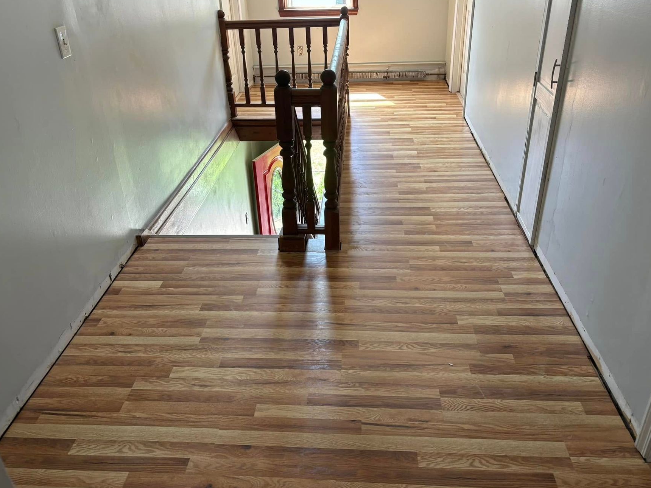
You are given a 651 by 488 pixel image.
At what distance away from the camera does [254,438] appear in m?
1.90

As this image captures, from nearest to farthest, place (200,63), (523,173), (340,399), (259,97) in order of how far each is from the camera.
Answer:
(340,399)
(523,173)
(200,63)
(259,97)

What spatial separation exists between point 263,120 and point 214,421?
377cm

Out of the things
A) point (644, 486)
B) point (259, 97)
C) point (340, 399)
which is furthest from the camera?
point (259, 97)

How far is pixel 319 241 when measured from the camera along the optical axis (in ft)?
10.5

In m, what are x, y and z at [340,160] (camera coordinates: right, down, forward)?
(0.11, -0.61, 3.89)

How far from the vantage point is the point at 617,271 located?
206cm

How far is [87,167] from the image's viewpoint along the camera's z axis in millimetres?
2597

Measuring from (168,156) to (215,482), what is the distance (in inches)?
97.2

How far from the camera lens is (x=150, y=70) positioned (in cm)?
336

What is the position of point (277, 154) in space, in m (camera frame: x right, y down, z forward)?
(-0.68, -1.28, 7.54)

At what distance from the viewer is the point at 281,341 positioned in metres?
2.37

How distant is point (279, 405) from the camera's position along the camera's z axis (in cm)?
204

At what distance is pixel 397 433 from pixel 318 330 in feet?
2.19

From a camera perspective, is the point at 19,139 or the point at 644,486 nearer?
the point at 644,486

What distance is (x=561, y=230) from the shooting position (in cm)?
267

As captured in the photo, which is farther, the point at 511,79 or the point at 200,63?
the point at 200,63

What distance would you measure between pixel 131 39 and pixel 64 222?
130 cm

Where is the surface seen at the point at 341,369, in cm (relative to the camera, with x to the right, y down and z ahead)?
(7, 52, 221)

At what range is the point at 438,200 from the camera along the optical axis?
3758 mm

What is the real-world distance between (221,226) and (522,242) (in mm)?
3109

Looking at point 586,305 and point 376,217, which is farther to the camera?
point 376,217

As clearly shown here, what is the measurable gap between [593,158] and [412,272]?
1034 mm
